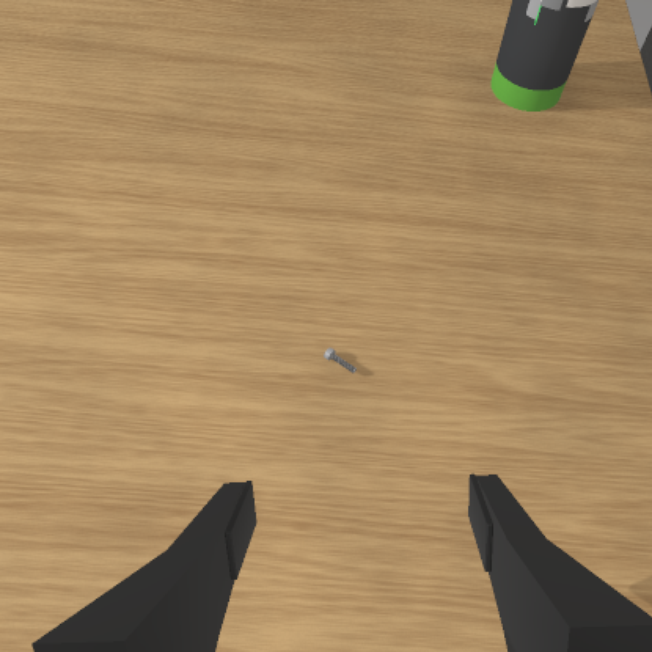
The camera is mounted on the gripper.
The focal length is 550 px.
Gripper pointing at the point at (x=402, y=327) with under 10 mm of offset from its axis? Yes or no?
no

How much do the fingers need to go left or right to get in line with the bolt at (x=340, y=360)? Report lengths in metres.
I'd say 0.012 m to the left.

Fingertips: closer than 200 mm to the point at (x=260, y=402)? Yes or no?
yes

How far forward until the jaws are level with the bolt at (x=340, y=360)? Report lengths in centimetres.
Approximately 10.8 cm.

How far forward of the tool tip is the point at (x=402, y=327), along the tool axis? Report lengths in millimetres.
About 128 mm.

